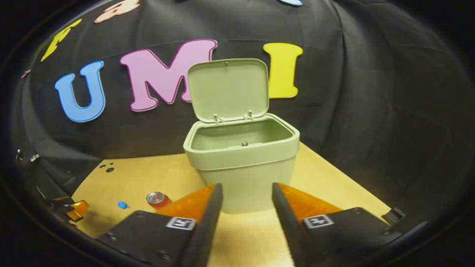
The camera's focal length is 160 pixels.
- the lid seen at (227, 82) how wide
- 21.2 centimetres.
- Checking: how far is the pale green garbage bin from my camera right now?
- 25.0 centimetres.
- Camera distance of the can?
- 31.2 centimetres.
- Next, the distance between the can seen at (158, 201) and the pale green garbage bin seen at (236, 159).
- 25.9 centimetres.
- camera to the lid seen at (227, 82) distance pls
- 39.2 centimetres.
